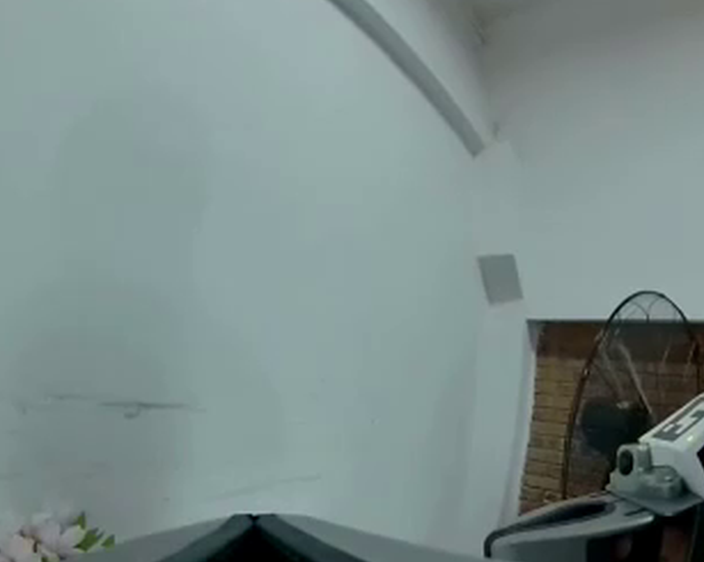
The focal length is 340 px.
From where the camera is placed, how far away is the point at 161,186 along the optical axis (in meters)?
0.469

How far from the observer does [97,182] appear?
0.390 metres

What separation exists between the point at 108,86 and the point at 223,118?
8.08 inches

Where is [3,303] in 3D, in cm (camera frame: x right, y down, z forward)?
(-40.2, 0.9, 27.5)

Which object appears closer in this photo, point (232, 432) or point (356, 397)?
point (232, 432)

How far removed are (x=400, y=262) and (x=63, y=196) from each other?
81.3cm

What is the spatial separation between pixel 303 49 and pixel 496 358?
1.345m

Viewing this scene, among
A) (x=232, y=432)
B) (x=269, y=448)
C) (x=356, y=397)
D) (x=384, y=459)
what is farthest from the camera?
(x=384, y=459)

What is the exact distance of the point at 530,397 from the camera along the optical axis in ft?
5.029

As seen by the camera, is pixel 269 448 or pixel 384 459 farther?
pixel 384 459

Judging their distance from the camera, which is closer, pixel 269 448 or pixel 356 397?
pixel 269 448

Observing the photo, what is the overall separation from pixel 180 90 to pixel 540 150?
64.77 inches

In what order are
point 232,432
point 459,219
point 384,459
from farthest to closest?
point 459,219
point 384,459
point 232,432

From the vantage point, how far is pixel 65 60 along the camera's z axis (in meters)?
0.362

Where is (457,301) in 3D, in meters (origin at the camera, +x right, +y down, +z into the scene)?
(0.385, 0.069, 1.302)

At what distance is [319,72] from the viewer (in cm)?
82.2

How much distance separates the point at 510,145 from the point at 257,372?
1.661m

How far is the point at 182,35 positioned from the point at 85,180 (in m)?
0.348

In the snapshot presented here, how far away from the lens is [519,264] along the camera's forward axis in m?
1.559

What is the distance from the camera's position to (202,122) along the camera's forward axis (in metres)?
0.541

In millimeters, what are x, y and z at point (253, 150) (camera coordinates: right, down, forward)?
(-172, -249, 623)

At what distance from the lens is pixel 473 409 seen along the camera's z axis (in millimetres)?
1420

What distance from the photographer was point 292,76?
2.425 ft
